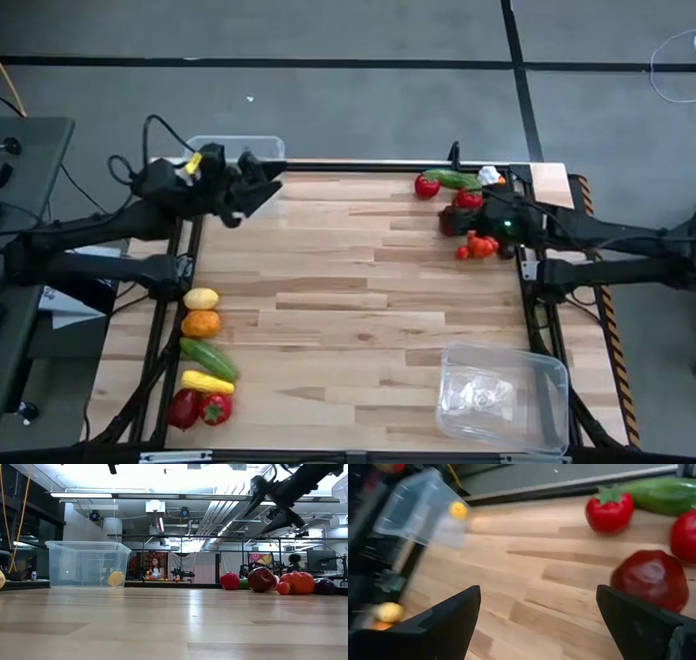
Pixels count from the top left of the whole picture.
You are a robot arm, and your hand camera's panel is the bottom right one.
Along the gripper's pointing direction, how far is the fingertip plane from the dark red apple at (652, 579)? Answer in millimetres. 68 millimetres
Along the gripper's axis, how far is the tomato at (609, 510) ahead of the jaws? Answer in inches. 6.5 inches
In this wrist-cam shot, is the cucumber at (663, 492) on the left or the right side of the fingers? Right
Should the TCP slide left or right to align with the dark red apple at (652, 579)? Right
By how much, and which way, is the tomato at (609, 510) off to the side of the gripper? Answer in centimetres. Right by 10.9 centimetres
